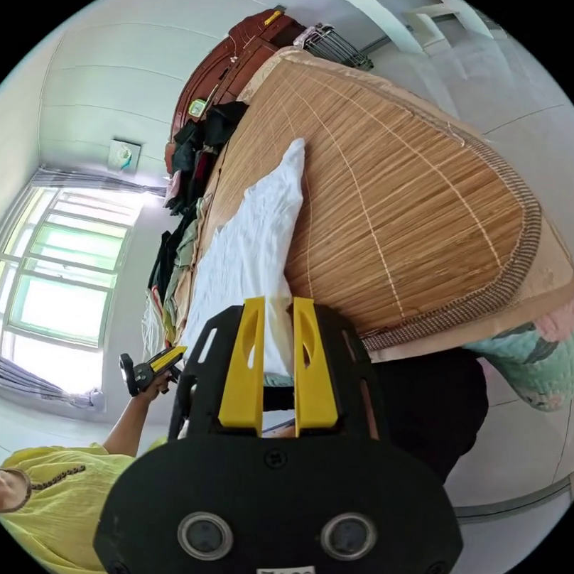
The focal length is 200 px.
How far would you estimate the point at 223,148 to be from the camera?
1.512 metres

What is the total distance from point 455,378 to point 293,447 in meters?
0.140

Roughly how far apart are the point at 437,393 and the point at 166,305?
4.157 ft

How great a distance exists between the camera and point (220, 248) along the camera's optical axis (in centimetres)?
63.3

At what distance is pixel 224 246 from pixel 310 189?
0.369m

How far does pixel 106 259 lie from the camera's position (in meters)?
2.129

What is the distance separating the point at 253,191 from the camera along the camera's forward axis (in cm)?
51.6

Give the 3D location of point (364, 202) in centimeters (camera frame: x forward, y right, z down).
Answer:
(19.9, 8.3, -9.3)

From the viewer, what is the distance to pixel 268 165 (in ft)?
1.736

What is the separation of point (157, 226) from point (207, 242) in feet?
7.991

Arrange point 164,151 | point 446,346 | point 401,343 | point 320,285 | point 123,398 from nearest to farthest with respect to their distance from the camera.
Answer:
point 446,346, point 401,343, point 320,285, point 123,398, point 164,151

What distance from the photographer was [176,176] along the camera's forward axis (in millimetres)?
1590

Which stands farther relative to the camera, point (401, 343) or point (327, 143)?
point (327, 143)

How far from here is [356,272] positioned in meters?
0.181

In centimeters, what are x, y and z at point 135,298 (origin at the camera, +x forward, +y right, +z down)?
(218.1, -200.3, 9.3)

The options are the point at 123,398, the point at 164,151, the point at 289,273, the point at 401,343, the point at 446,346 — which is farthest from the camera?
the point at 164,151

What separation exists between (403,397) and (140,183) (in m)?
3.789

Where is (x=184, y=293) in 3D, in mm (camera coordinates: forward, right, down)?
(1052, -587, 23)

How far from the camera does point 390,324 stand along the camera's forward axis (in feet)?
0.485

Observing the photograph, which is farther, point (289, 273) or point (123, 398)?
point (123, 398)

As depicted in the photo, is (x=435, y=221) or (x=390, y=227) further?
(x=390, y=227)

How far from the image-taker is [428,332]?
12.8cm

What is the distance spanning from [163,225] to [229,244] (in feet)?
9.340
